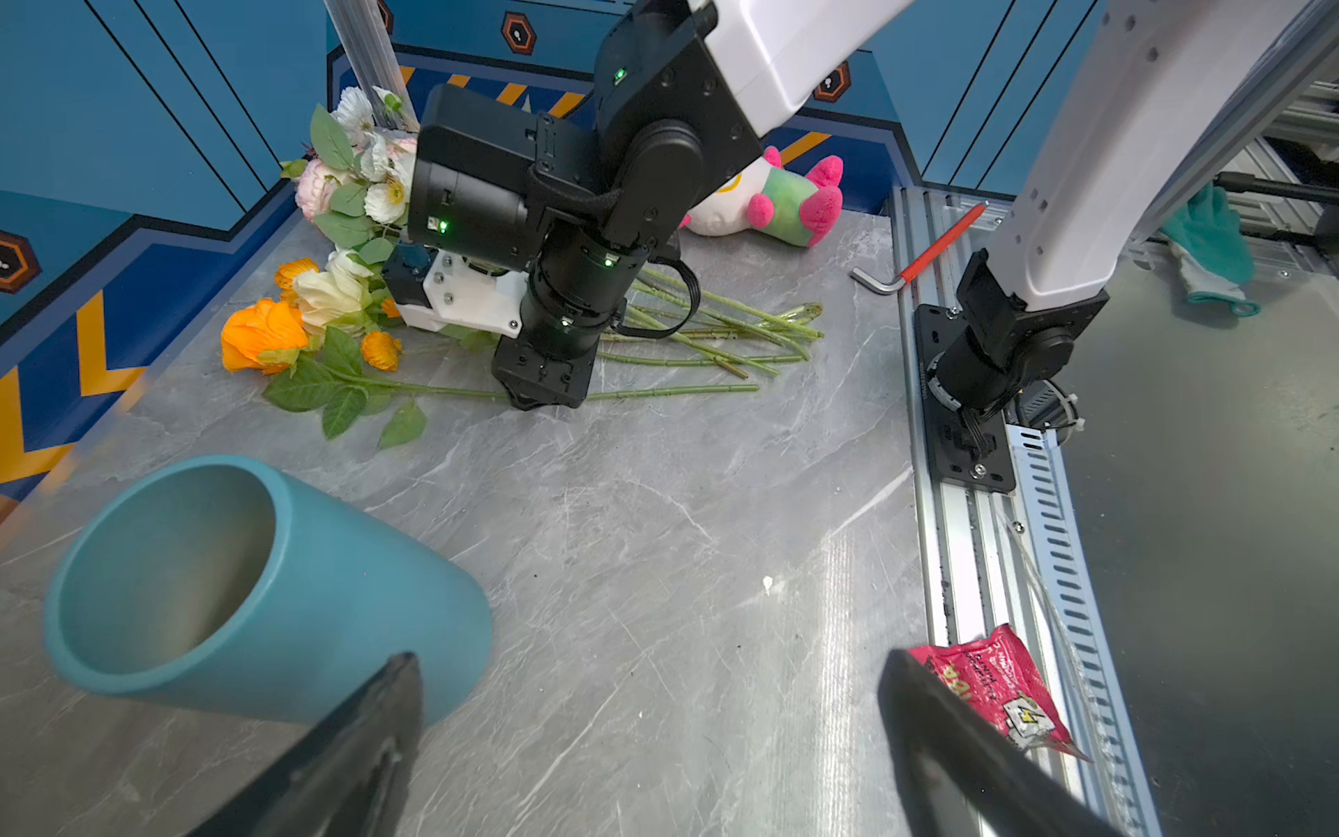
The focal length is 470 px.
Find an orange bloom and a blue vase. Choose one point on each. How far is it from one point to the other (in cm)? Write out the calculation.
Orange bloom: pixel (262, 338), depth ~ 41.6 cm
Blue vase: pixel (244, 635), depth ~ 14.6 cm
Gap in the image plane ~ 25.1 cm
Depth gap = 41.6 - 14.6 = 27.0 cm
Total distance = sqrt(gap in the image plane**2 + depth gap**2) = sqrt(25.1**2 + 27.0**2) = 36.9 cm
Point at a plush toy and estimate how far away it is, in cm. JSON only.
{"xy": [788, 204], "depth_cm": 51.5}
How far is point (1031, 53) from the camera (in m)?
0.501
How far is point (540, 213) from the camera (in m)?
0.235
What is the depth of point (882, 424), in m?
0.446
